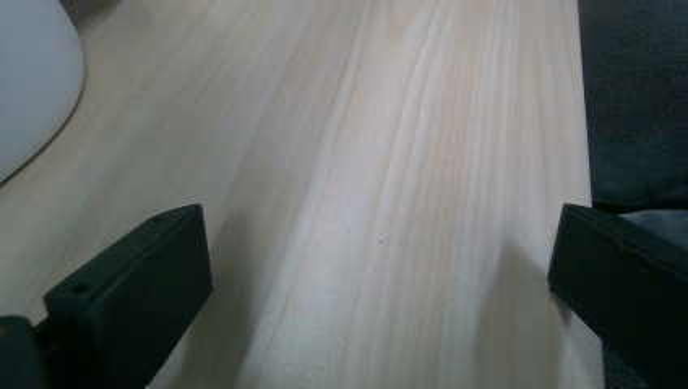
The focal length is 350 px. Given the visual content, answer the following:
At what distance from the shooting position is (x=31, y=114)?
0.347 feet

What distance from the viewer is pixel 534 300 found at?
0.095m

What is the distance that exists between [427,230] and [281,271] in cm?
4.4

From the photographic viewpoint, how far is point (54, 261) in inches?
3.84

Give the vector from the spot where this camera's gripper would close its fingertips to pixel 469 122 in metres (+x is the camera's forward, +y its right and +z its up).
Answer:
(0.009, 0.034, 0.033)

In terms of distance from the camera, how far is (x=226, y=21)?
14.6 centimetres

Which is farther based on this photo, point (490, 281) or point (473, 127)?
point (473, 127)

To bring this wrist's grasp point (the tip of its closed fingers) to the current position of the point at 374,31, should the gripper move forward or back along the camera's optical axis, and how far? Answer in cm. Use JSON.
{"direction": "forward", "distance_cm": 3.0}

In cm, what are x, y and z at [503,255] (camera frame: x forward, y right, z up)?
(10.1, 4.6, -1.7)

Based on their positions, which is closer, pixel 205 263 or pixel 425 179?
pixel 205 263

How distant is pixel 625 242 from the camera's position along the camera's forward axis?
64 millimetres

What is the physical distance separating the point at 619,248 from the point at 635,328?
0.014 m

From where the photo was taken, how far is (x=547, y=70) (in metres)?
0.135

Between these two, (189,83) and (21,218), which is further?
(189,83)

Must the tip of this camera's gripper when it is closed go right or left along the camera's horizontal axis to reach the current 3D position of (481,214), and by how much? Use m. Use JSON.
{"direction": "right", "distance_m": 0.032}

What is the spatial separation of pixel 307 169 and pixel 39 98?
0.275 ft

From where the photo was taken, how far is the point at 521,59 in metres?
0.138

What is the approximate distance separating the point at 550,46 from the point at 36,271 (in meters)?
0.193

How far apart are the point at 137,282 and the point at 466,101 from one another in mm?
115

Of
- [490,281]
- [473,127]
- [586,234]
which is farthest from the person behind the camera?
[473,127]

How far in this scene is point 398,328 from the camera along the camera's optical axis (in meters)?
0.091

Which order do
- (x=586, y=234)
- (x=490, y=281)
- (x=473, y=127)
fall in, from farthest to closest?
(x=473, y=127)
(x=490, y=281)
(x=586, y=234)

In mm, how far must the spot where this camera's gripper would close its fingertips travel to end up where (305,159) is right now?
29

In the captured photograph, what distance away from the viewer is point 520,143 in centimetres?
11.9

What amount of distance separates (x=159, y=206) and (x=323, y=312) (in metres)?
0.059

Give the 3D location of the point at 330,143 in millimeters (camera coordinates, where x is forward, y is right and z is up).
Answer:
(118, -5, 17)

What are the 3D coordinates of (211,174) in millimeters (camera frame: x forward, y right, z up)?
(112, -42, 7)
